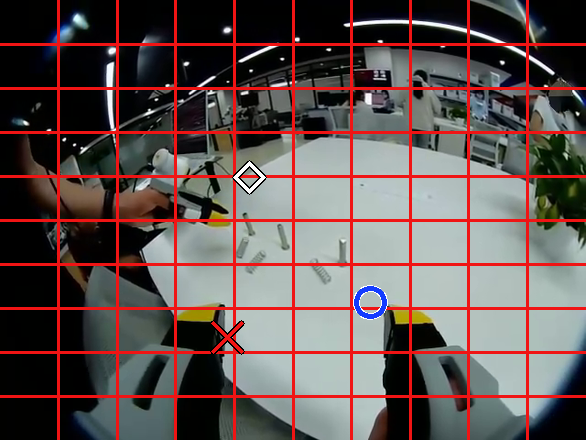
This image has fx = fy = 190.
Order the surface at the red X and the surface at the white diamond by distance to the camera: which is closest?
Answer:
The surface at the red X.
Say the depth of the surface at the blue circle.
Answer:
271 mm.
